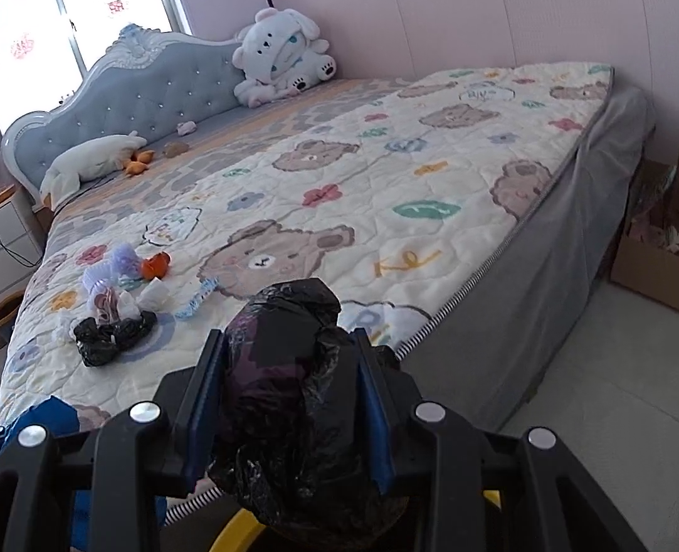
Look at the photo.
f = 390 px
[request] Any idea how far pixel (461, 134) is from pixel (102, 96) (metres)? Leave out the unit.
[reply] 2.038
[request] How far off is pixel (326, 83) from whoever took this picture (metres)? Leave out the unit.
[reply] 2.138
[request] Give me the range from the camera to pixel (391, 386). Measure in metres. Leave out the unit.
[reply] 0.090
